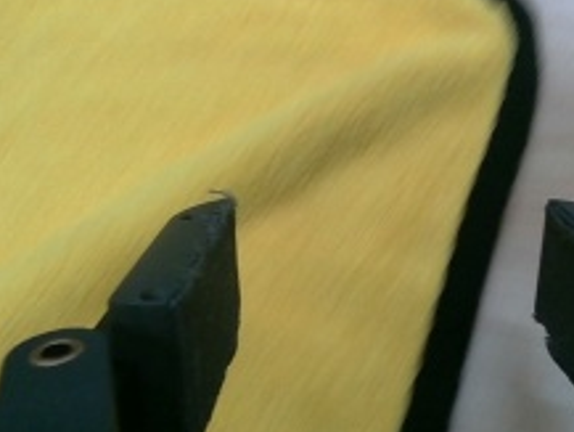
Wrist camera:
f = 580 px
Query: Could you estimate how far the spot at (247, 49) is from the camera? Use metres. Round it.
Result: approximately 0.19 m
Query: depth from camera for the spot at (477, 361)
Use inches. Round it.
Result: approximately 5 in
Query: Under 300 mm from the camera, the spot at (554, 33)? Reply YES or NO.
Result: YES
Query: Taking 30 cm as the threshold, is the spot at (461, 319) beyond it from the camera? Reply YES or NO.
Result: NO
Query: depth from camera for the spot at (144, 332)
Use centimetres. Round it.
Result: approximately 7 cm
